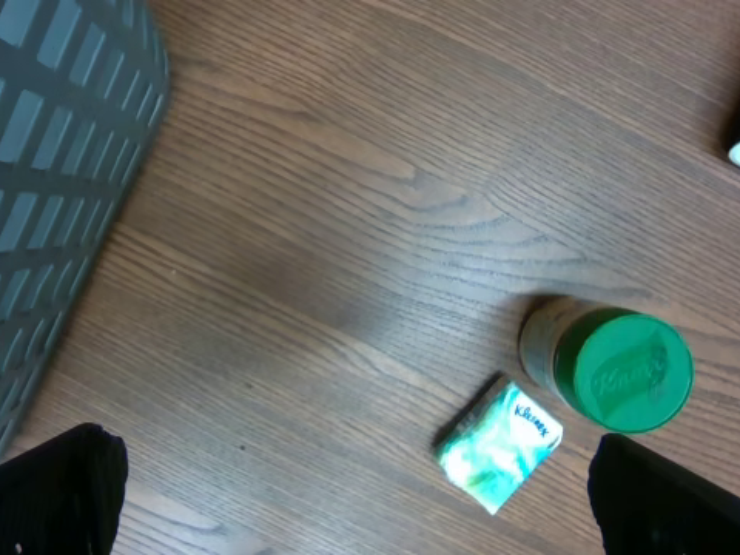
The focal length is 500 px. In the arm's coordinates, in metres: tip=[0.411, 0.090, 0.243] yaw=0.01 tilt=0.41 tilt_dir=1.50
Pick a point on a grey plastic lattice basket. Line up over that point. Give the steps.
Grey plastic lattice basket: at (13, 87)
Spot straight below the gripper: (336, 310)
Offset right in the picture ≈ -0.107 m
Offset up in the picture ≈ 0.091 m
Picture right, in the arm's axes = (cos(yaw), sin(yaw)) = (cos(0.01), sin(0.01)) = (1.000, 0.010)
Picture up, in the arm's axes = (-sin(yaw), cos(yaw)) = (-0.010, 1.000)
Move = offset right × picture right + offset up × picture up = -0.107 × (1.000, 0.010) + 0.091 × (-0.010, 1.000) = (-0.108, 0.090) m
Goal = tip + move = (0.411, 0.090) + (-0.108, 0.090) = (0.303, 0.180) m
Length of the move = √((-0.108)² + 0.090²) = 0.141 m
Lined up before moving (within 0.02 m)? 0.141 ≥ 0.02, so no
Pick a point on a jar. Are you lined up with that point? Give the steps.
Jar: at (605, 355)
Spot straight below the gripper: (336, 310)
Offset right in the picture ≈ 0.142 m
Offset up in the picture ≈ -0.013 m
Picture right, in the arm's axes = (cos(yaw), sin(yaw)) = (cos(0.01), sin(0.01)) = (1.000, 0.010)
Picture up, in the arm's axes = (-sin(yaw), cos(yaw)) = (-0.010, 1.000)
Move = offset right × picture right + offset up × picture up = 0.142 × (1.000, 0.010) + (-0.013) × (-0.010, 1.000) = (0.142, -0.012) m
Goal = tip + move = (0.411, 0.090) + (0.142, -0.012) = (0.553, 0.078) m
Length of the move = √(0.142² + (-0.012)²) = 0.143 m
Lined up (within 0.02 m)? 0.143 ≥ 0.02, so no
